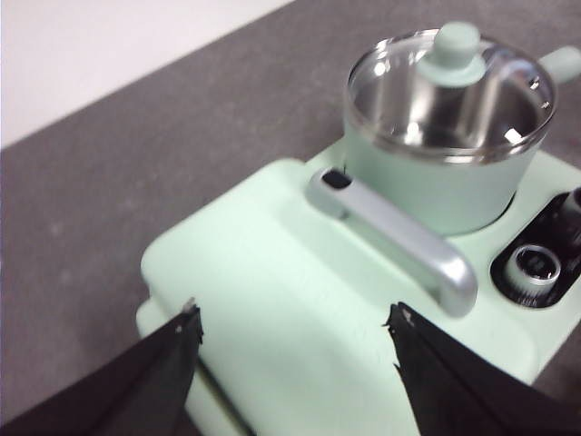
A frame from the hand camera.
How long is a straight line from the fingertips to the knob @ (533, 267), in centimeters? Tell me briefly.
Right now, the knob @ (533, 267) is 23.8 cm from the gripper tips.
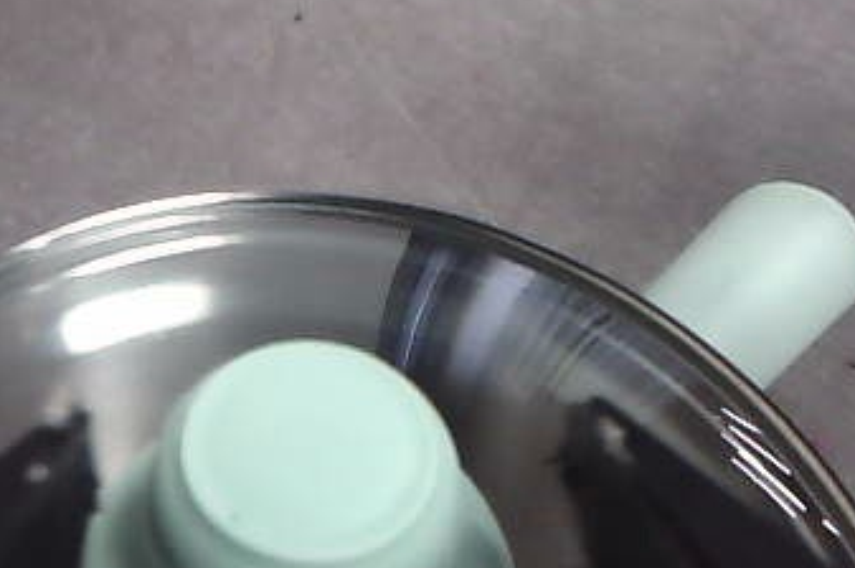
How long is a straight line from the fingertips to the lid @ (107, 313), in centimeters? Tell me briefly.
Right now, the lid @ (107, 313) is 7.3 cm from the gripper tips.
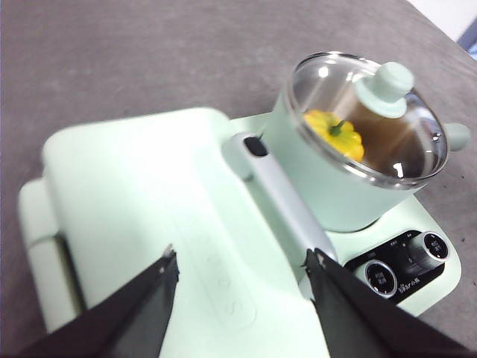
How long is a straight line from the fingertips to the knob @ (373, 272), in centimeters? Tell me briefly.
Right now, the knob @ (373, 272) is 20.7 cm from the gripper tips.
